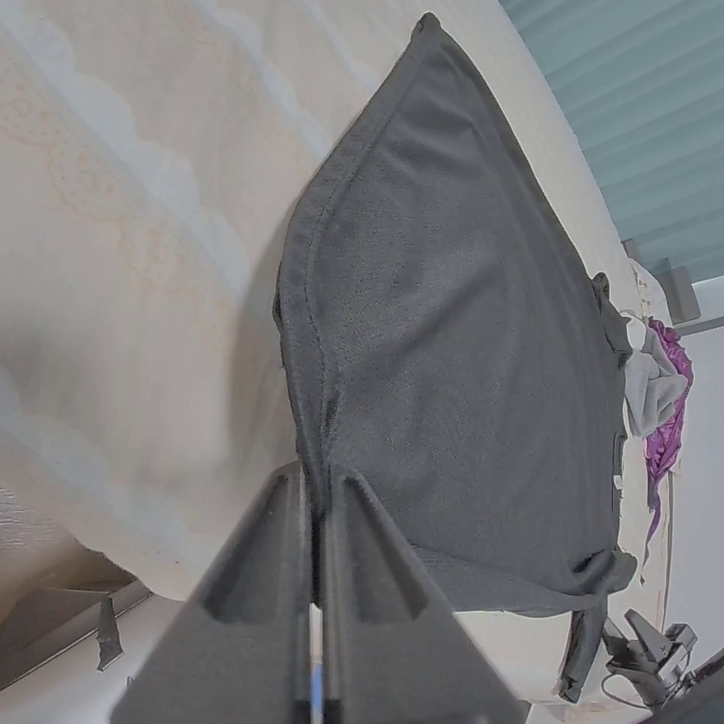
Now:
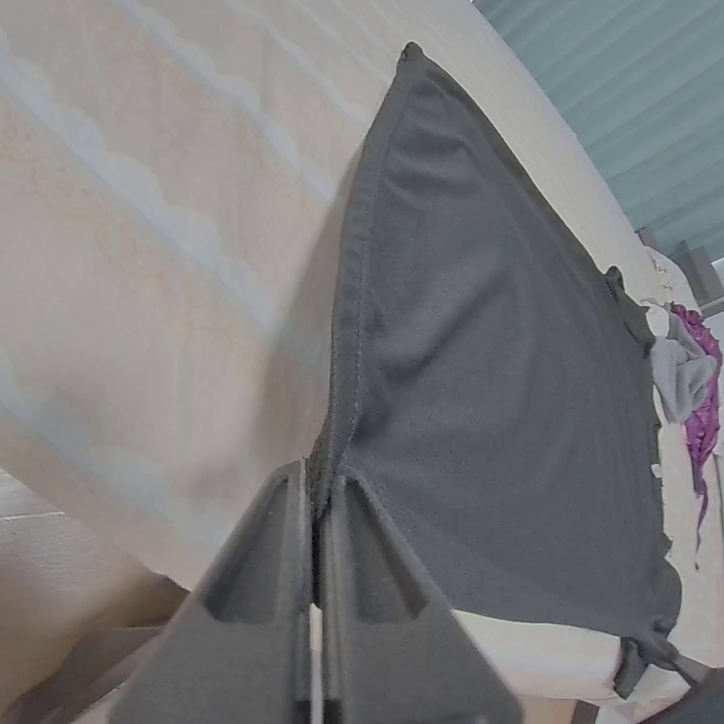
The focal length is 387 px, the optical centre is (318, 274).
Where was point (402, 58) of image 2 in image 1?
[418, 28]
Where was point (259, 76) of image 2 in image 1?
[263, 16]
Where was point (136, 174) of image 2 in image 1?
[108, 100]
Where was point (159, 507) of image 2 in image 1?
[96, 488]
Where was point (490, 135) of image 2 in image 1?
[497, 121]
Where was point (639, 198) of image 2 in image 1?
[629, 209]
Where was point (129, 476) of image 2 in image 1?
[64, 451]
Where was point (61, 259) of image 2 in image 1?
[5, 189]
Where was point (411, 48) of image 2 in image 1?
[428, 19]
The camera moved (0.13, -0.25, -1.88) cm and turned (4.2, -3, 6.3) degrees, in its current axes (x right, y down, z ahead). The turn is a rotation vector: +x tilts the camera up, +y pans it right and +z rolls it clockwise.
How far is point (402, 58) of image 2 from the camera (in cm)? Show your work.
Same point in image 1: (418, 28)
Lens distortion: too large to triangulate
Depth ≈ 32.5 cm
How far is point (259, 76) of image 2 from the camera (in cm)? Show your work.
Same point in image 1: (263, 16)
Lens distortion: too large to triangulate
Depth ≈ 19.5 cm
